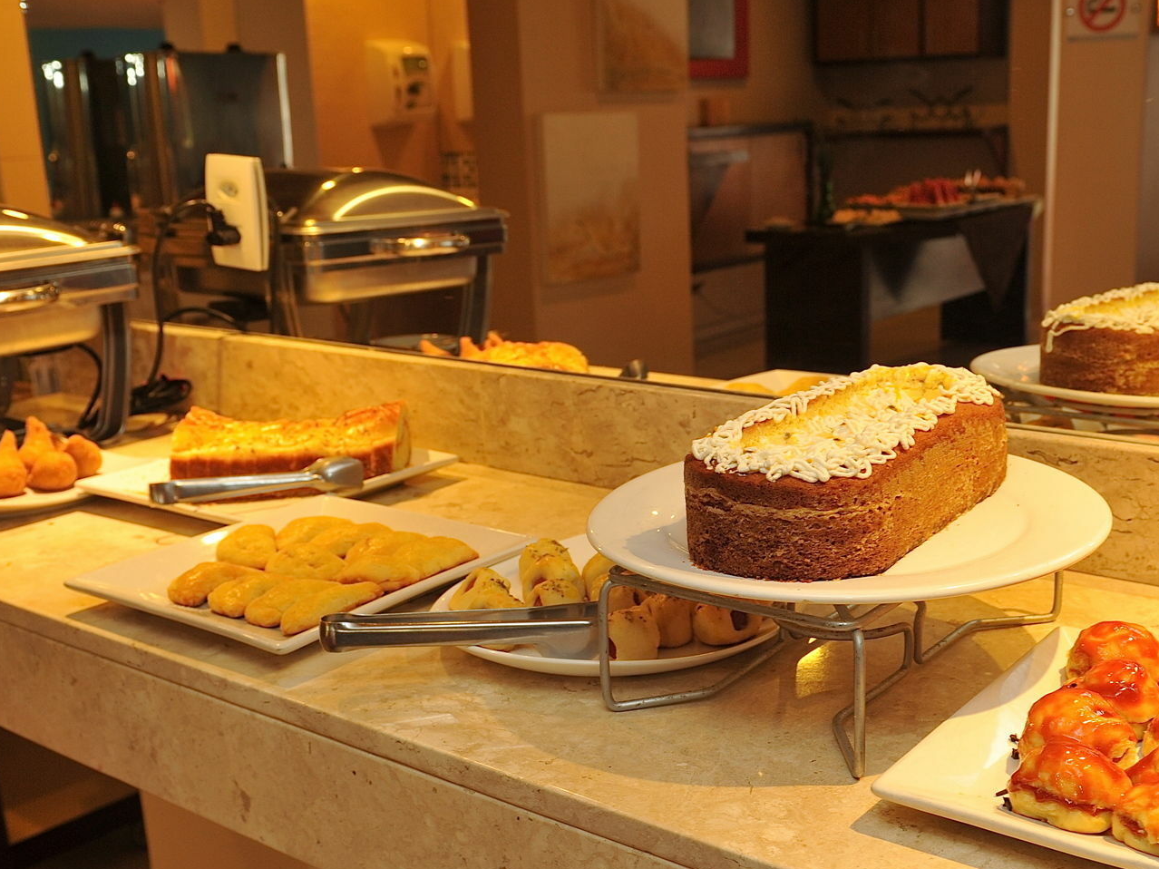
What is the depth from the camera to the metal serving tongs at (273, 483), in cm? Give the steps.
Edges: (148, 494), (364, 470)
Real span across the line of sight: about 24.2 cm
Apparent span = sqrt((364 - 148)^2 + (494 - 470)^2) = 217 px
Focal length: about 1360 px
Distance from the camera = focal length * real span / apparent span = 1360 * 24.2 / 217 = 151.7 cm
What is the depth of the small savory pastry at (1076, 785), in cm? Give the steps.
Edges: (1009, 780), (1110, 824)
Real span across the line of sight: about 6.3 cm
Apparent span = sqrt((1110 - 1009)^2 + (824 - 780)^2) = 110 px
Distance from the camera = focal length * real span / apparent span = 1360 * 6.3 / 110 = 77.9 cm
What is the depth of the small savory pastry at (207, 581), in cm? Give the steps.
Edges: (166, 594), (257, 570)
Real span across the line of sight: about 8.2 cm
Apparent span = sqrt((257 - 166)^2 + (594 - 570)^2) = 94 px
Distance from the camera = focal length * real span / apparent span = 1360 * 8.2 / 94 = 118.6 cm
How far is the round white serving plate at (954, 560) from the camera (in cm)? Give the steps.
Edges: (590, 537), (1112, 528)
Real span across the line of sight: about 37.7 cm
Apparent span = sqrt((1112 - 590)^2 + (537 - 528)^2) = 522 px
Distance from the camera = focal length * real span / apparent span = 1360 * 37.7 / 522 = 98.2 cm
